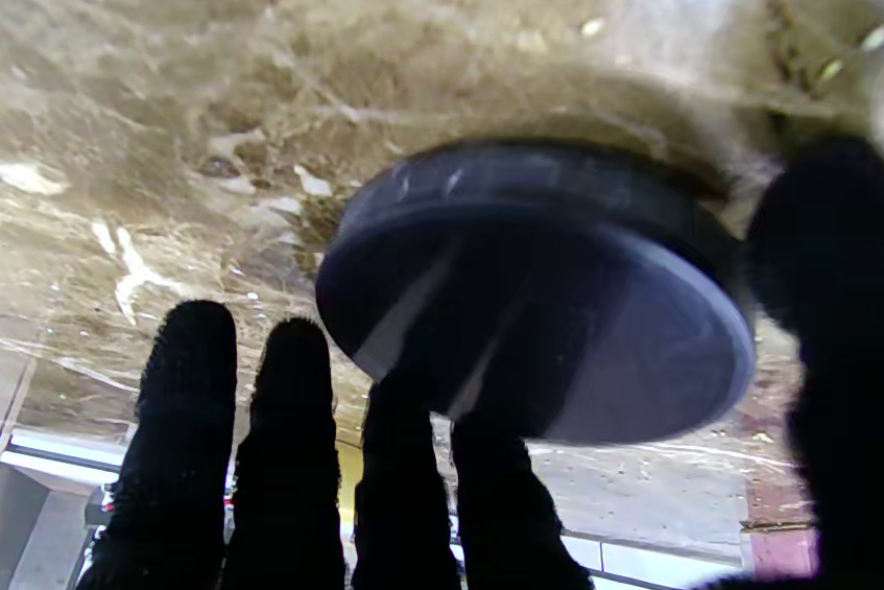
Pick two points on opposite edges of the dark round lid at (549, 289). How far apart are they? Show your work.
True span ≈ 7.7 cm
Edge pixels: (325, 258), (748, 318)
Apparent span = √((748 − 325)² + (318 − 258)²) = 427 px
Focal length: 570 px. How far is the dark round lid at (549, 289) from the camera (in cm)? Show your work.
Depth = focal length × true span / apparent span = 570 × 7.7 / 427 = 10.3 cm
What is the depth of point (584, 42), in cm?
7.7
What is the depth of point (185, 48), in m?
0.089
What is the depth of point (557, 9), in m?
0.074
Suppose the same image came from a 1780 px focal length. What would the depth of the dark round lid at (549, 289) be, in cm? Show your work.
Depth = focal length × true span / apparent span = 1780 × 7.7 / 427 = 32.1 cm
